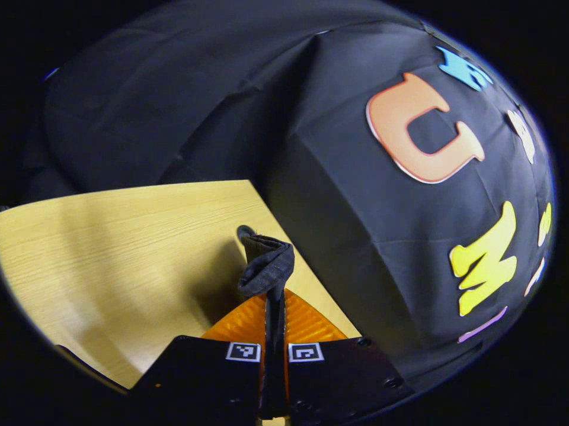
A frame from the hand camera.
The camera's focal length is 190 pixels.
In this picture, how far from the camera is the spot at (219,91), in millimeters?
373 mm
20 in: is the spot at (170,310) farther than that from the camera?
no
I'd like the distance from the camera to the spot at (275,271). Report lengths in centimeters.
12.7 cm
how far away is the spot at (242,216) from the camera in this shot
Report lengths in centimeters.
39.0 cm
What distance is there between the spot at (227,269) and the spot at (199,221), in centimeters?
10.0 cm
